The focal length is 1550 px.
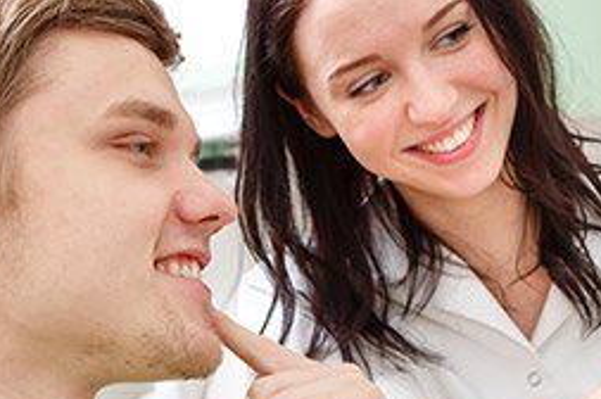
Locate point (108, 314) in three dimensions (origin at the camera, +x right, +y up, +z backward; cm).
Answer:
(-14, -9, -118)

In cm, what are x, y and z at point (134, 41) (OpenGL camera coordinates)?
(-13, 13, -128)

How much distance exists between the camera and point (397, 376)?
1.44 meters

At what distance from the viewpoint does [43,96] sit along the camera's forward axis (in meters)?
1.22

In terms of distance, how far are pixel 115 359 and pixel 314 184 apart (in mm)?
377

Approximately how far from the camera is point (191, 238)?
1221 mm

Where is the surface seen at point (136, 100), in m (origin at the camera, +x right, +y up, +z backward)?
(-0.13, 0.08, -1.23)

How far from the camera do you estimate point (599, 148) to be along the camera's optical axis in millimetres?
2061

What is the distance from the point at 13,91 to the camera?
47.5 inches

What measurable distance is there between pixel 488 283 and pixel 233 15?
1.25m

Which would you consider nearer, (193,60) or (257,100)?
(257,100)

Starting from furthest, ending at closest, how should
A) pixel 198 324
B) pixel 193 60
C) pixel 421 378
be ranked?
1. pixel 193 60
2. pixel 421 378
3. pixel 198 324

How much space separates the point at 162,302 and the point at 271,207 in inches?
13.0

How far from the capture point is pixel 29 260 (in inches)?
46.9

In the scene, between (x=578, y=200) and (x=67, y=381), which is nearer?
(x=67, y=381)

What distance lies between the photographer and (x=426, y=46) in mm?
1377

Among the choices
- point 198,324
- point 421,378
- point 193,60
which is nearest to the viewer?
point 198,324

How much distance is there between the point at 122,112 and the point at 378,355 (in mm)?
379

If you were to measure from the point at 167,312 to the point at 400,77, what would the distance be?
0.32m

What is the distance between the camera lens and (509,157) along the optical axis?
4.88 ft

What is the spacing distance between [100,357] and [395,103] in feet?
1.13

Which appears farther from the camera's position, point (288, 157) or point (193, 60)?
point (193, 60)

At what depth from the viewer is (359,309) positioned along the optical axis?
145 centimetres
